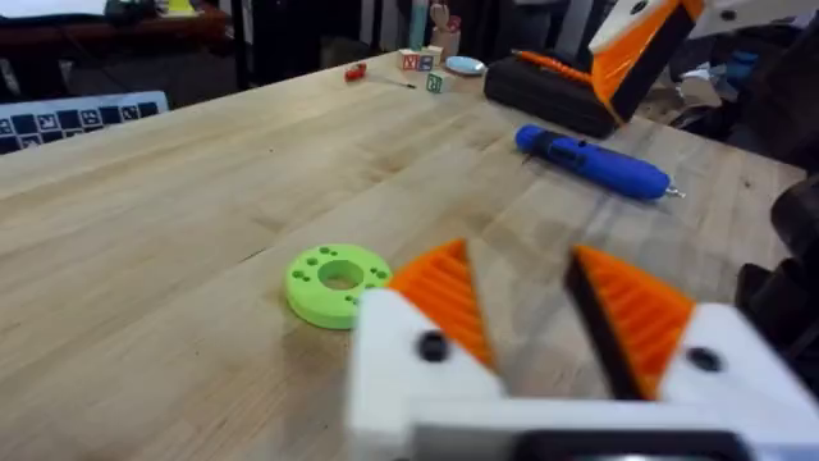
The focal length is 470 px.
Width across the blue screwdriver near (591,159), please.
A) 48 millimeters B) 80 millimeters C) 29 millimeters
A
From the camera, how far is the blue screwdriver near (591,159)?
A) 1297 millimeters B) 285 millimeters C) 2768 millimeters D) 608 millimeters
D
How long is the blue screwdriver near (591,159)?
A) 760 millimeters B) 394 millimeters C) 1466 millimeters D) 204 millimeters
D
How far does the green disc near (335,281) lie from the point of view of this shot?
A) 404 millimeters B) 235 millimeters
A
